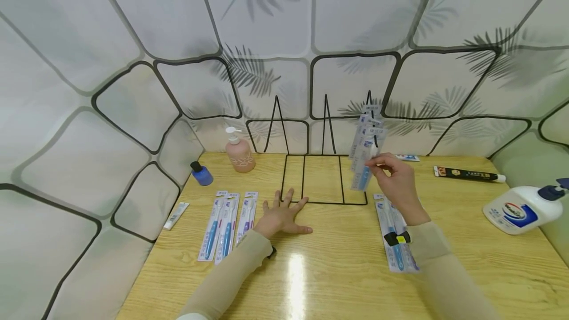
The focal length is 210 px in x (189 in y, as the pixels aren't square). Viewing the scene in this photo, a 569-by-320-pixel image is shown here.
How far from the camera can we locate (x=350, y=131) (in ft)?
2.110

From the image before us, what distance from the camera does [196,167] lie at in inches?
25.17

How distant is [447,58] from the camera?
0.444 metres

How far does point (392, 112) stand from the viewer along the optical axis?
57.8cm

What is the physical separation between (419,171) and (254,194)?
0.524 m

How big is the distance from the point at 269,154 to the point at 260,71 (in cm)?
33.9

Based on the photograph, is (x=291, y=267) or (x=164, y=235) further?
(x=164, y=235)

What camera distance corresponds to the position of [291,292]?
19.04 inches

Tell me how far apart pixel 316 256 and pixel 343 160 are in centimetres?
35.4

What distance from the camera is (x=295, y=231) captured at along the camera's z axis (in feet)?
1.795

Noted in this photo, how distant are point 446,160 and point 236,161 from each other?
26.40 inches

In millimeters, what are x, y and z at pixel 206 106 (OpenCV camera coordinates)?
(-221, -170, 613)

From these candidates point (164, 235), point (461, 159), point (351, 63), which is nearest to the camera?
point (351, 63)

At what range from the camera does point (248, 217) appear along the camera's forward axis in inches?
23.96

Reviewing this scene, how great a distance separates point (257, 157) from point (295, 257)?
0.390 metres

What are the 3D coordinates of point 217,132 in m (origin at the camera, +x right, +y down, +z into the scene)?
(-0.228, -0.103, 0.729)

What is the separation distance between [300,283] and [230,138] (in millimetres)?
454

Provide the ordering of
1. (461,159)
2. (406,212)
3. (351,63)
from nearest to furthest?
(406,212) → (351,63) → (461,159)

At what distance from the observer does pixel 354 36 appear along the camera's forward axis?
0.427 m

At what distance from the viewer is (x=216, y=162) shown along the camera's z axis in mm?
758

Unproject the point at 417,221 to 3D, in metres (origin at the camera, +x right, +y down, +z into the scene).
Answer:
(0.256, 0.131, 0.407)

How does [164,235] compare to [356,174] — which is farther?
[164,235]

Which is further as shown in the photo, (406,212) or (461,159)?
(461,159)
